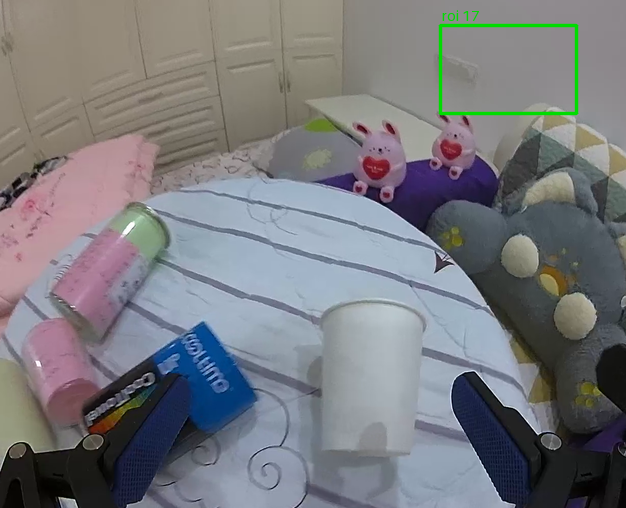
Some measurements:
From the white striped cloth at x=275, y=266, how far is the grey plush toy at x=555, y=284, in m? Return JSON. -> {"estimate_m": 0.554}
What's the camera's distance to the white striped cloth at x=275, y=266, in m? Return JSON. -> {"estimate_m": 0.299}
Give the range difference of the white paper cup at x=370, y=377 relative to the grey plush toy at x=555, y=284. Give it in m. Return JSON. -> {"estimate_m": -0.331}
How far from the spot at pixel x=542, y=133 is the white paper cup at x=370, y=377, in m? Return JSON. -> {"estimate_m": 0.825}
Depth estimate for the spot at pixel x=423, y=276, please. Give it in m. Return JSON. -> {"estimate_m": 0.283}
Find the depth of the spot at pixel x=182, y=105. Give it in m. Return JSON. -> {"estimate_m": 1.552}
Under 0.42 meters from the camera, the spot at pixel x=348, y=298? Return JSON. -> {"estimate": true}
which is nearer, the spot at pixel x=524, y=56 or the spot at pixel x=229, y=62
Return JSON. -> {"estimate": "spot at pixel x=524, y=56"}
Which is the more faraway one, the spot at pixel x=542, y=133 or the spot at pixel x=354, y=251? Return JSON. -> {"estimate": "spot at pixel x=542, y=133"}
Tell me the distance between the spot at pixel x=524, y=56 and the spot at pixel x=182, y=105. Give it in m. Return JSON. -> {"estimate_m": 1.660}
